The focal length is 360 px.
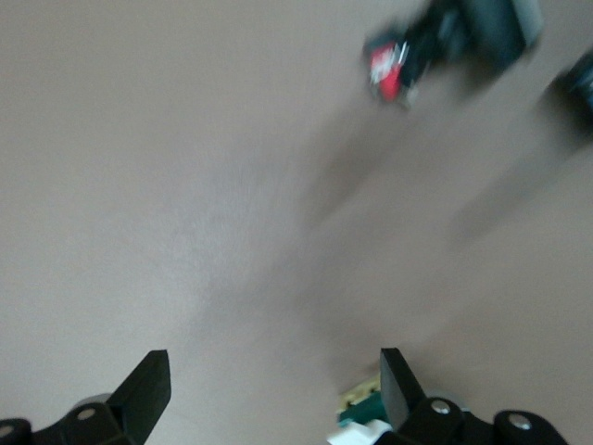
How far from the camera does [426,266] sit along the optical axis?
21.0 cm

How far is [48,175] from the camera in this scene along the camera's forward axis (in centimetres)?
24.0

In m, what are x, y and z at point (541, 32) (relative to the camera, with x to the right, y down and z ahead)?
(0.106, -0.084, 0.155)

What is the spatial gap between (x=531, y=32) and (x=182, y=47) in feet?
0.530

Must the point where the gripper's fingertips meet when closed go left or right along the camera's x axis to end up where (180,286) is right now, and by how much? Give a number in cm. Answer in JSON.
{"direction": "left", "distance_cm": 7.3}

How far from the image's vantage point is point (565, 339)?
0.688 ft

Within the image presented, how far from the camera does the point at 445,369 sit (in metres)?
0.235

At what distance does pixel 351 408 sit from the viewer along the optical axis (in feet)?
0.801

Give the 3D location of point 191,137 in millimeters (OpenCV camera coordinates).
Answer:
(-63, -50, 209)

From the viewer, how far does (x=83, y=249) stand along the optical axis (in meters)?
0.258

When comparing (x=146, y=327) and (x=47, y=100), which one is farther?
(x=146, y=327)

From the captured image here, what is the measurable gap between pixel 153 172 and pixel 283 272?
103 mm

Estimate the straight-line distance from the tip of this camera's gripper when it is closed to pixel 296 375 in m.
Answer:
0.113

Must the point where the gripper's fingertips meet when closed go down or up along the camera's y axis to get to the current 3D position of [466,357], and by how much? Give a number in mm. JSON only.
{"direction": "down", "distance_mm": 26}

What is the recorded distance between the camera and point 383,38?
0.162 meters

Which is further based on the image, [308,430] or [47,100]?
[308,430]

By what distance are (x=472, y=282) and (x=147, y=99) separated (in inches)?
8.49

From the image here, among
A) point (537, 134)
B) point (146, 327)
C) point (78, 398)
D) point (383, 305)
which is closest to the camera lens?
point (537, 134)

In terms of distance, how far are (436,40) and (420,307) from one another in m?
0.148

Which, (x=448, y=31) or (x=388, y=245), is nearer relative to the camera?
(x=448, y=31)

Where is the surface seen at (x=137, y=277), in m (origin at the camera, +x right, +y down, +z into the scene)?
(-0.116, 0.039, 0.258)

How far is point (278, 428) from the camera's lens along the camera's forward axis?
28.9cm

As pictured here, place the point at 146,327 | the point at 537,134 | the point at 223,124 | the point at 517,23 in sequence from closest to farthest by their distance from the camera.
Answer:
the point at 517,23 → the point at 537,134 → the point at 223,124 → the point at 146,327

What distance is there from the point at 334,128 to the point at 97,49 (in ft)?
0.461

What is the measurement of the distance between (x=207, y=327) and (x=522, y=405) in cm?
22.1

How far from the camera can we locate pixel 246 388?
0.279 m

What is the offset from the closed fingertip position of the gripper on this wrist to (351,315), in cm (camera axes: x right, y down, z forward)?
(4.5, 0.0, 7.0)
